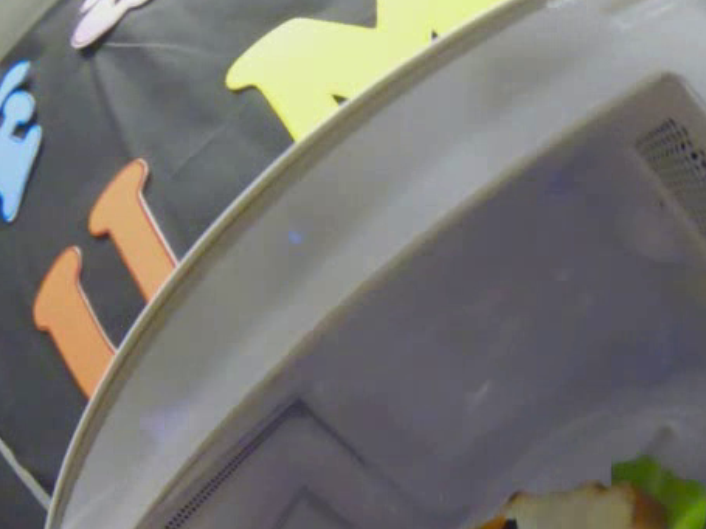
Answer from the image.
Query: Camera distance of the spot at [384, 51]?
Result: 52.8 cm.
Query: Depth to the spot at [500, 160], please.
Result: 7.9 cm.
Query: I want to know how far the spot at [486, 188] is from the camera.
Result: 8.0 cm.
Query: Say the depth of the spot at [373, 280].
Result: 9.0 cm.
